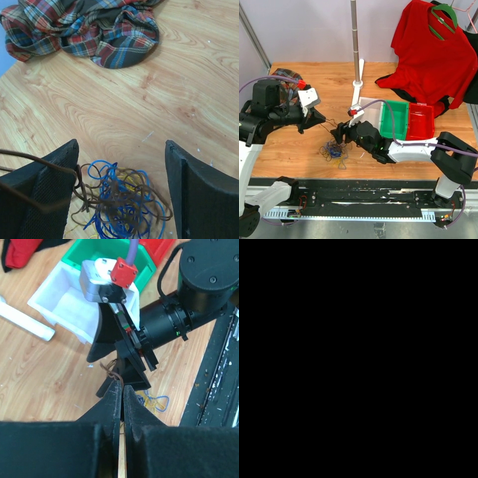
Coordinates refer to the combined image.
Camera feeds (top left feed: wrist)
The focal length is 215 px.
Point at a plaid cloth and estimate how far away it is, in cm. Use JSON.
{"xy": [86, 25], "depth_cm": 38.6}
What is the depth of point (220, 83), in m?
0.30
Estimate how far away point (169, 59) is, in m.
0.35
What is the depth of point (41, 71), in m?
0.45
